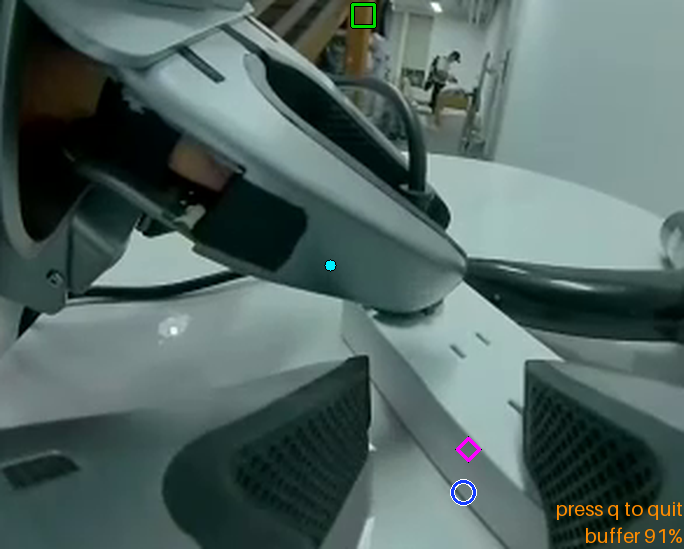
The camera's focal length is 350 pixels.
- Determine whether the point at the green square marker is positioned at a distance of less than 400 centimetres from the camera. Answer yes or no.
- Yes
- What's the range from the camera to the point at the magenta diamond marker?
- 10.4 centimetres
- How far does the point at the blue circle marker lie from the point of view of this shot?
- 11.2 centimetres
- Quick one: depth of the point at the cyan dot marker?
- 10.8 centimetres
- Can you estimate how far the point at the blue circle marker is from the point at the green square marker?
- 305.9 centimetres
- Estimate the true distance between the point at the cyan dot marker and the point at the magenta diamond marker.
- 7.1 centimetres
